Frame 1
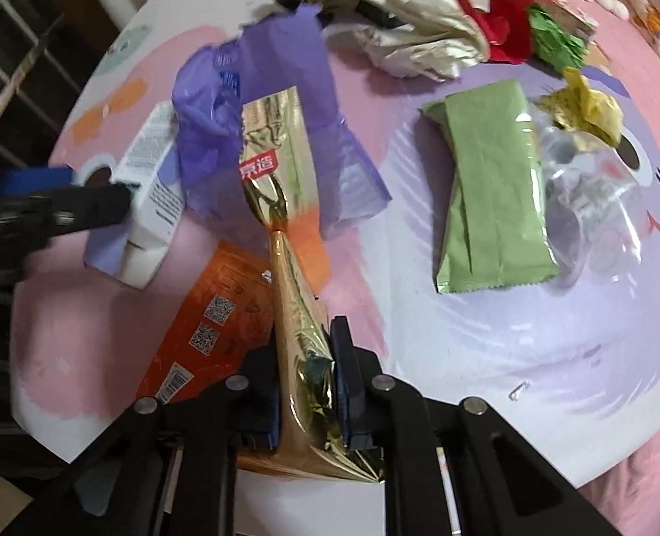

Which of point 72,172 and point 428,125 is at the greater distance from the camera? point 72,172
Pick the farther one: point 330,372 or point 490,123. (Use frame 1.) point 490,123
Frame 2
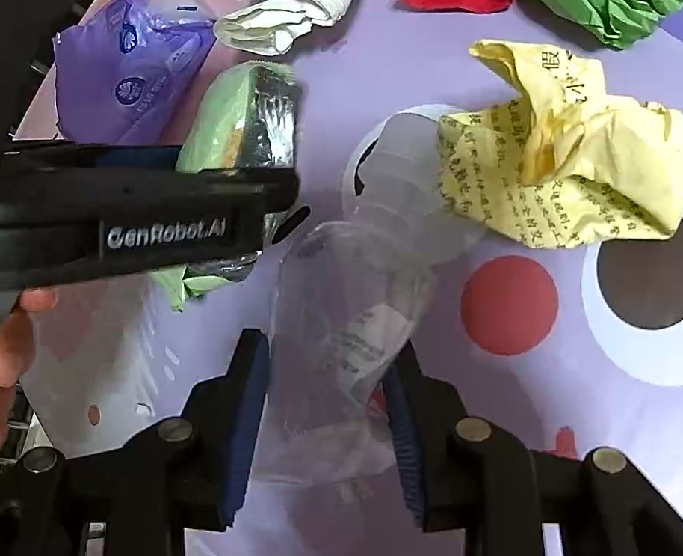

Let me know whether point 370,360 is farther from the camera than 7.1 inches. No.
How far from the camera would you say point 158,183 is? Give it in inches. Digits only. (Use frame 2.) 3.6
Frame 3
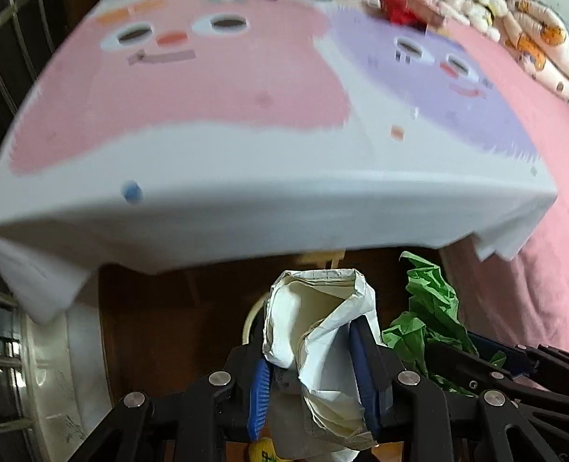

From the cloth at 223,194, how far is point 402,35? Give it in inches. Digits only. 15.8
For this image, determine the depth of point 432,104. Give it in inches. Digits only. 11.0
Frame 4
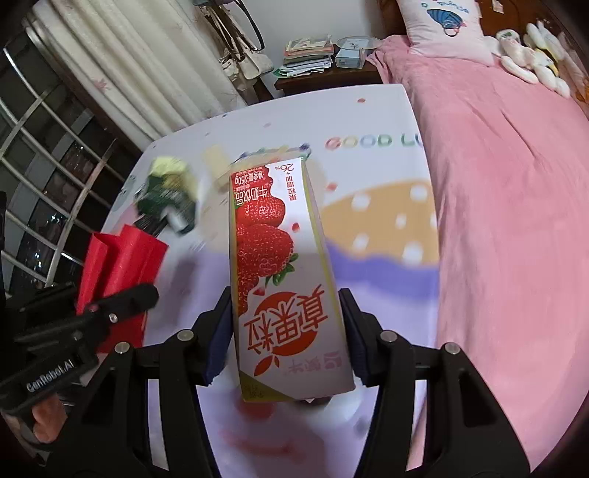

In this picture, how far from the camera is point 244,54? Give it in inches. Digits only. 28.9
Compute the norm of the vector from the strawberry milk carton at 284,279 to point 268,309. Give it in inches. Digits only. 0.6
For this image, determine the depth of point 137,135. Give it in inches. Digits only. 23.1
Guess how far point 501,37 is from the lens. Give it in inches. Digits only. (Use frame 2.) 6.4
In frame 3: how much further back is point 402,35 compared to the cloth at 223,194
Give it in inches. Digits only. 6.6
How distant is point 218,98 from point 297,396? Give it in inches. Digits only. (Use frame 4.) 36.3
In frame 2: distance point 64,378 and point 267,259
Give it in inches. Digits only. 6.6
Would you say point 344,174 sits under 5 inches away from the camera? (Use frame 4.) No.
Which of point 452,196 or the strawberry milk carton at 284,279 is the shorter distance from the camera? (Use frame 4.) strawberry milk carton at 284,279
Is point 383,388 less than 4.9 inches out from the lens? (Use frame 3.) Yes.
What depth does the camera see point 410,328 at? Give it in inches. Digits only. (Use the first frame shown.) 5.5
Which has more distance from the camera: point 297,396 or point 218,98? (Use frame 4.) point 218,98
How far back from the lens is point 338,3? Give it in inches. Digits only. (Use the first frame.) 7.4
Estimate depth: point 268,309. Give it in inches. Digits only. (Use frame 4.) 3.9
